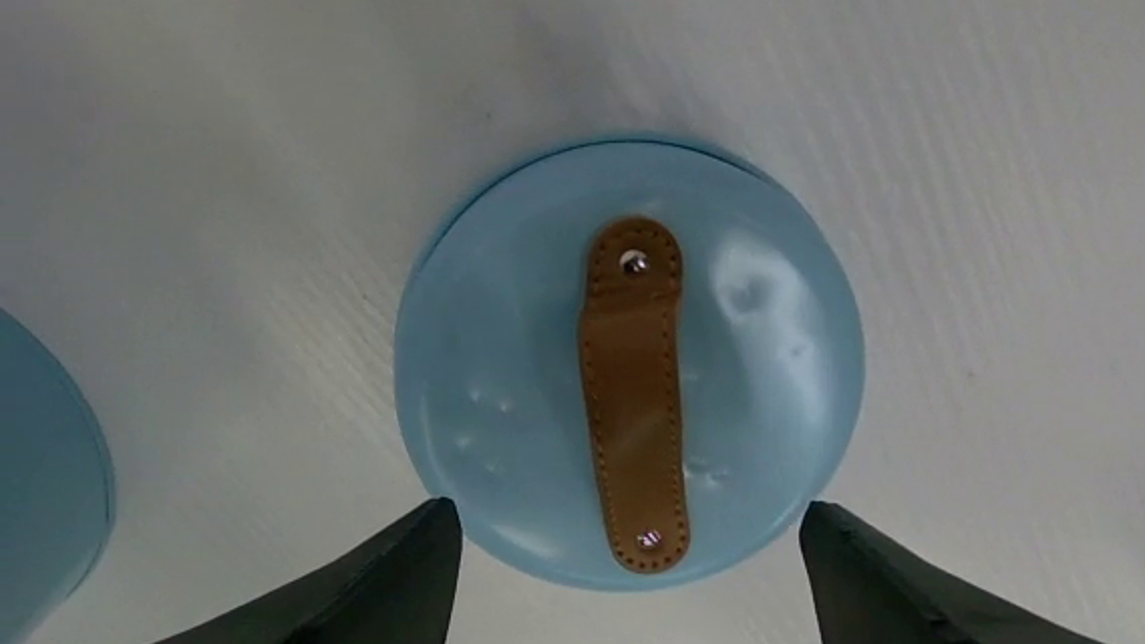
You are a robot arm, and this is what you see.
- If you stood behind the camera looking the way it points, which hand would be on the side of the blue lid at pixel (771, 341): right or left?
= right
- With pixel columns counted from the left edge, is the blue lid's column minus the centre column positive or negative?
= positive
